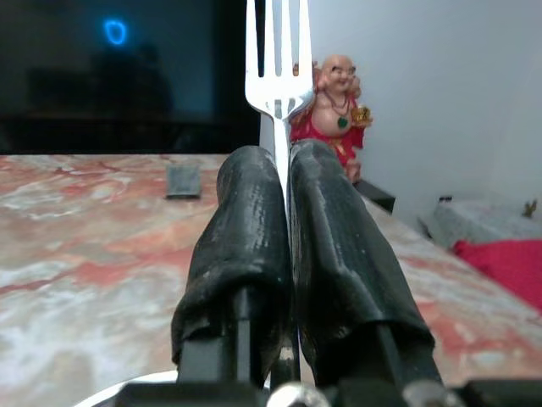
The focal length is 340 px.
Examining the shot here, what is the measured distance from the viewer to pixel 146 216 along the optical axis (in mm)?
519

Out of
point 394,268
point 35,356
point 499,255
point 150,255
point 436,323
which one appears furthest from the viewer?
point 499,255

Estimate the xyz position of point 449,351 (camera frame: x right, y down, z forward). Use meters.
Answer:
(0.166, 0.138, 0.309)

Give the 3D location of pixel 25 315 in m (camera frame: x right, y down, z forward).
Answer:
(-0.220, 0.104, 0.309)

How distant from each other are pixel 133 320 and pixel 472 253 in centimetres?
80.4

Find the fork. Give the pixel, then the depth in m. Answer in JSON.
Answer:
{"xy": [279, 87], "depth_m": 0.117}

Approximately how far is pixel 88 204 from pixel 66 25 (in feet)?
2.264

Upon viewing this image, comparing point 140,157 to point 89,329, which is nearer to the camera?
point 89,329

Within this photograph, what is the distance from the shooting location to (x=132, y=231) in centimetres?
47.3

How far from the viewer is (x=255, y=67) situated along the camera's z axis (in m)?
0.121

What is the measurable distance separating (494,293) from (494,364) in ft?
0.418

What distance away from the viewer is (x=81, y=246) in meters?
0.425

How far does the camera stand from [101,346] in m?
0.283

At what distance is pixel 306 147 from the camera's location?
97 mm

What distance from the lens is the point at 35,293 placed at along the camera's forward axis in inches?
13.25

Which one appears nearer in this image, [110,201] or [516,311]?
[516,311]

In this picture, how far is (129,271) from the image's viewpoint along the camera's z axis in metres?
0.382

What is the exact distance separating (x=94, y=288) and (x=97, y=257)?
0.205ft
